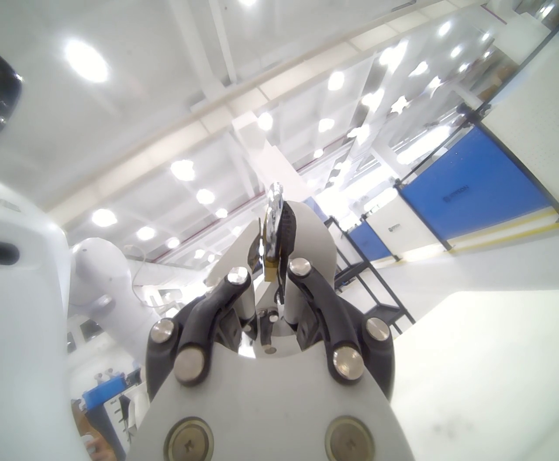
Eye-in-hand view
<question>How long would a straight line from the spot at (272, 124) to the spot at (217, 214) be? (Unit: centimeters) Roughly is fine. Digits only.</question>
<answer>239</answer>
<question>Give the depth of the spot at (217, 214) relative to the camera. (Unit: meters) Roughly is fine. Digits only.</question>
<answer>4.78</answer>
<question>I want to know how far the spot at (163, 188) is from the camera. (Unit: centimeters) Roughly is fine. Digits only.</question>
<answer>320</answer>
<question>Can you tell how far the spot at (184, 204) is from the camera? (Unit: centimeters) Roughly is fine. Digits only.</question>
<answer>379</answer>
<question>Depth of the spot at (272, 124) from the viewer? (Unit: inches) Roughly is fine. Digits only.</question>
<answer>129</answer>
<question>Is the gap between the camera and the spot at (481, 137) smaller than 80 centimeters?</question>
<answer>No.</answer>
